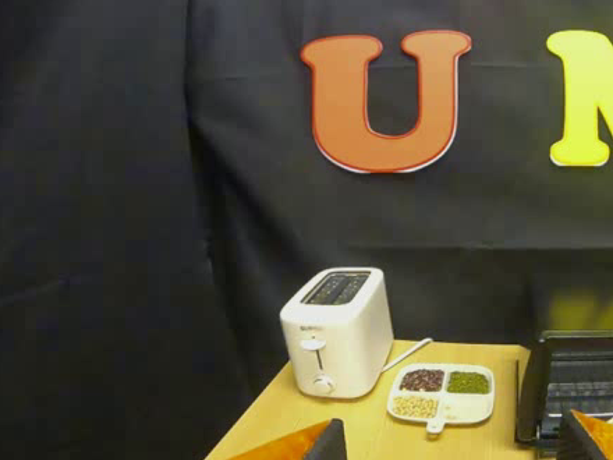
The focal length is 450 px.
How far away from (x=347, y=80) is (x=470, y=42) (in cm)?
24.2

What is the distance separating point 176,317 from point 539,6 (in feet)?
3.114

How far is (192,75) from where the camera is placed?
32.99 inches

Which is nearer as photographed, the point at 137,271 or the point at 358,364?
the point at 358,364

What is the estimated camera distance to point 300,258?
88.0cm

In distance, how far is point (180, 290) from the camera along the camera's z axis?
832mm

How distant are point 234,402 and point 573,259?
78.3 cm

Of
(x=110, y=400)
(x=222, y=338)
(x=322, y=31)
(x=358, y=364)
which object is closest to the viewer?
(x=358, y=364)

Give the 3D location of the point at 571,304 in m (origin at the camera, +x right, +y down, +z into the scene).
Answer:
(0.303, 0.101, 0.442)

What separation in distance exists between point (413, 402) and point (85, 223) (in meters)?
0.598

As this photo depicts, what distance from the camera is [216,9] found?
798 mm

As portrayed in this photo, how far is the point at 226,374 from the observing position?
909 mm

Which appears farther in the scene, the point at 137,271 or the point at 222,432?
the point at 222,432

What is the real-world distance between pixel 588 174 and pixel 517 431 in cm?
53.1

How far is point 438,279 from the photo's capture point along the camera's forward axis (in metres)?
0.792

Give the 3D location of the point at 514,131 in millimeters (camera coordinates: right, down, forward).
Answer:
(362, -205, 713)

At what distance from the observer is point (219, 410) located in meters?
0.889

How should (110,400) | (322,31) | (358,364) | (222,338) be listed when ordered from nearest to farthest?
(358,364)
(110,400)
(322,31)
(222,338)

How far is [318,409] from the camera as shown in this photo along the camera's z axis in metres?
0.600

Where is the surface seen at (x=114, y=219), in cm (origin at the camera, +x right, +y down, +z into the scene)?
(-34.0, -2.1, 72.8)

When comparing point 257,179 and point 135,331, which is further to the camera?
point 257,179

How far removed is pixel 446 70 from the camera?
73.5cm

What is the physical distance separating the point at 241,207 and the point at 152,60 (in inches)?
14.87
